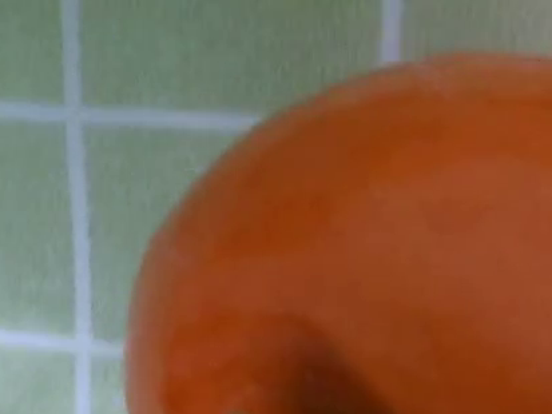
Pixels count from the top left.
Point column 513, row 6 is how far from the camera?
6.7 inches

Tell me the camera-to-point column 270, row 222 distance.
4.4 inches

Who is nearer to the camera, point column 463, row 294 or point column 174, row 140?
point column 463, row 294

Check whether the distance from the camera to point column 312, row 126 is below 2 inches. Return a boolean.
false

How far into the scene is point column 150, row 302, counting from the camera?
5.0 inches

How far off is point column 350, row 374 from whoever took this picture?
4.1 inches

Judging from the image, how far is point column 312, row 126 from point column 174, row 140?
2.9 inches

